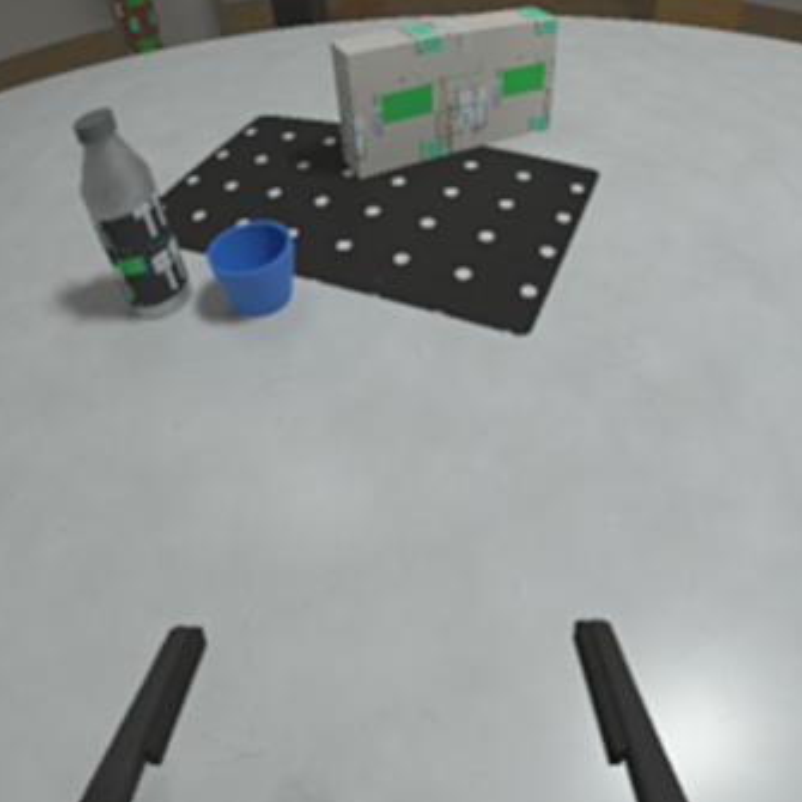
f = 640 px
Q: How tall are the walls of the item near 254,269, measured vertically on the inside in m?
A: 0.05
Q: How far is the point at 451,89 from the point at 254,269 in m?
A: 0.26
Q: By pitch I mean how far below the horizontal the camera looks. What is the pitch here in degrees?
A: 51
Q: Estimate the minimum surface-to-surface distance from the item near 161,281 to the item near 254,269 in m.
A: 0.03
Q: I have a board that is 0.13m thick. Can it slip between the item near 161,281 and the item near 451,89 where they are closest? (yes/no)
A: yes
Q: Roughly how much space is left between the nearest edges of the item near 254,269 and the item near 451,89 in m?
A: 0.15
